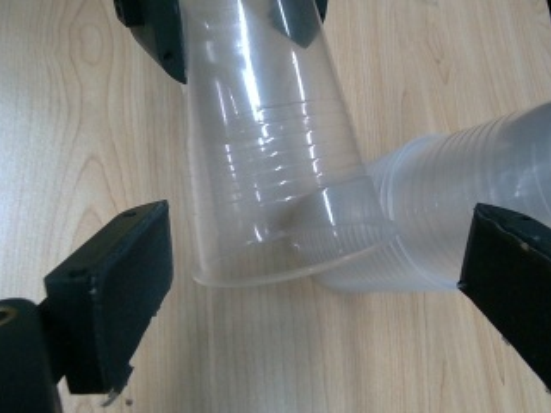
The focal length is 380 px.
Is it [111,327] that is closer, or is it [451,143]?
[111,327]

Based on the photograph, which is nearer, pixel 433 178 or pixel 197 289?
pixel 433 178

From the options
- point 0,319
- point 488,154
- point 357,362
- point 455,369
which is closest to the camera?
point 0,319

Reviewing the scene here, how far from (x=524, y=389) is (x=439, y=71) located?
0.272m

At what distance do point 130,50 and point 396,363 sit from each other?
0.255 metres

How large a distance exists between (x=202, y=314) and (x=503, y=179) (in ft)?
0.506

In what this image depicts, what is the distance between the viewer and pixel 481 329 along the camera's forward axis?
11.20 inches

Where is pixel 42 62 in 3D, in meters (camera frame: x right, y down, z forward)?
(-0.120, -0.074, 0.193)

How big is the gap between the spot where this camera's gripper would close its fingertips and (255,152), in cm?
3.0

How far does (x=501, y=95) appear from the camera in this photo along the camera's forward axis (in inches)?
14.07

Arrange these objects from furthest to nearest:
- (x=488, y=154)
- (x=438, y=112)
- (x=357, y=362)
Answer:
1. (x=438, y=112)
2. (x=357, y=362)
3. (x=488, y=154)

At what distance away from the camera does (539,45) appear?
40.6cm

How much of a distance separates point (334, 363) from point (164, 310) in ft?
0.354

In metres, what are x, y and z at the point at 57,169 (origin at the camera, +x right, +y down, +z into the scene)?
(-0.108, -0.018, 0.186)

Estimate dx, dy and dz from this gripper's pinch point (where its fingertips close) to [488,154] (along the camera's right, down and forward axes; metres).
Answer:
(0.062, -0.024, 0.013)

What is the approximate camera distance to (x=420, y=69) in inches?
12.40

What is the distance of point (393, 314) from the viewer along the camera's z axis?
253mm

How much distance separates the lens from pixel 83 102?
7.78 inches

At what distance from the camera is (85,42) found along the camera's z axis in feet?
0.671

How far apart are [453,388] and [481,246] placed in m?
0.227

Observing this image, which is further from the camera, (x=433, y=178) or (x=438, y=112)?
(x=438, y=112)

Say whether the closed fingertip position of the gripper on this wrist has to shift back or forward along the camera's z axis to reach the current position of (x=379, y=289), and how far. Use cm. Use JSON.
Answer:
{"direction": "forward", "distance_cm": 8.5}

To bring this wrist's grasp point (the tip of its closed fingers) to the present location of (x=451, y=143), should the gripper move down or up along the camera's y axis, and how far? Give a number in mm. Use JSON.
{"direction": "up", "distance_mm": 31}

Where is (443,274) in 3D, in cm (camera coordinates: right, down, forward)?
(6.9, 2.8, 15.3)

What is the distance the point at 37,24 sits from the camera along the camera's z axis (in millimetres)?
196

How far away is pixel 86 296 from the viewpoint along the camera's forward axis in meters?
0.061

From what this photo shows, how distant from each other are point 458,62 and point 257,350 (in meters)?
0.307
